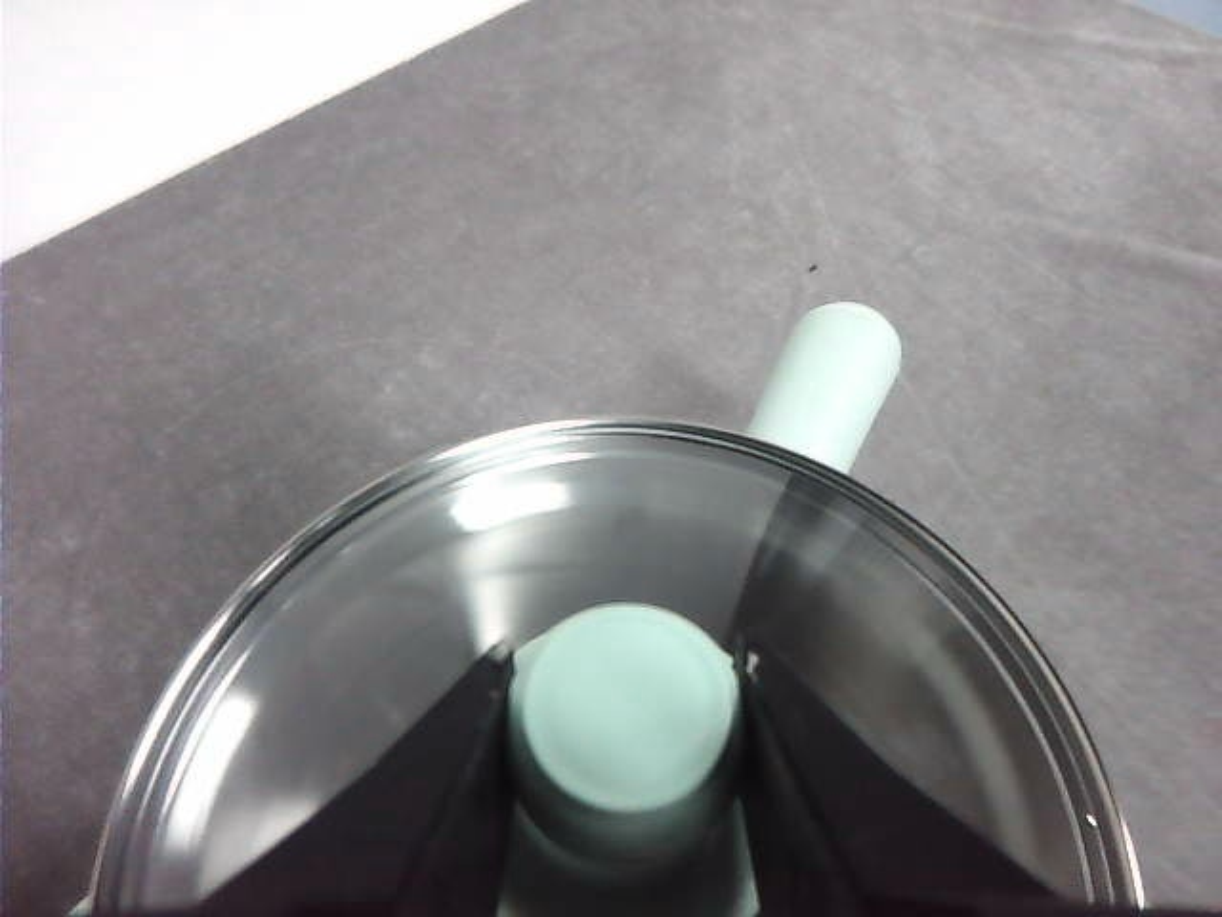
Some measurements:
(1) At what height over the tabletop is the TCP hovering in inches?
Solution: The drop is 6.9 inches.
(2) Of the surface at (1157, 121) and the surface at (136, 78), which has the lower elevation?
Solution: The surface at (1157, 121) is lower.
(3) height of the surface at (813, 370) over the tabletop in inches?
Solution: Its height is 4.6 inches.
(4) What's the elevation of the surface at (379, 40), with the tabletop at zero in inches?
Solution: It's 0.6 inches up.
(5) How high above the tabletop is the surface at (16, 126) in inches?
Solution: It's 2.2 inches up.
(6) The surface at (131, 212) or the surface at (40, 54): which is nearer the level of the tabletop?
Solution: It's the surface at (131, 212).
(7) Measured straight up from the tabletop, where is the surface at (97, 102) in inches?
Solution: It's 2.0 inches up.
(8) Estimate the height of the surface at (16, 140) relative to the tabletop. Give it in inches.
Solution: It's 2.0 inches up.
